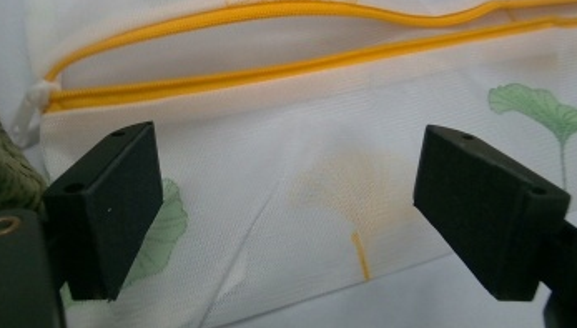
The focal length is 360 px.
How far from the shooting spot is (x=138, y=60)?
5.64 inches

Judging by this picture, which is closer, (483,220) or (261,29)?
(483,220)

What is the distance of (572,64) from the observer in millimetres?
182

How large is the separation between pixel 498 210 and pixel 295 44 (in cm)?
10.7

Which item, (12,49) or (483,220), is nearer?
(483,220)

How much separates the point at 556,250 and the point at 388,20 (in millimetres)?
127

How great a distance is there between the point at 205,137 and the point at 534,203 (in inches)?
4.20

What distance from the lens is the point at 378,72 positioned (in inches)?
6.32

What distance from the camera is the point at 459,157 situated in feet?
0.30

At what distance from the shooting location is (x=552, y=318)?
7.3 cm

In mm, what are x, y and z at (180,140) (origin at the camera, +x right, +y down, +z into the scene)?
(-42, -9, 139)

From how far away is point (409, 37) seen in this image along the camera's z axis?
170 mm

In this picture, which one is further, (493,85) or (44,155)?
(493,85)

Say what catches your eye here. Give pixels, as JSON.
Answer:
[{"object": "orange zipper", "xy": [311, 64]}]

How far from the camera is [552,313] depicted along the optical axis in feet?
0.24

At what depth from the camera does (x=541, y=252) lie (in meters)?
0.08

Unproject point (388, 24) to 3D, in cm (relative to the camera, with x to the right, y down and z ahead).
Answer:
(4.6, -6.5, 16.9)

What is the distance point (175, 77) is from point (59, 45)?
0.05 m
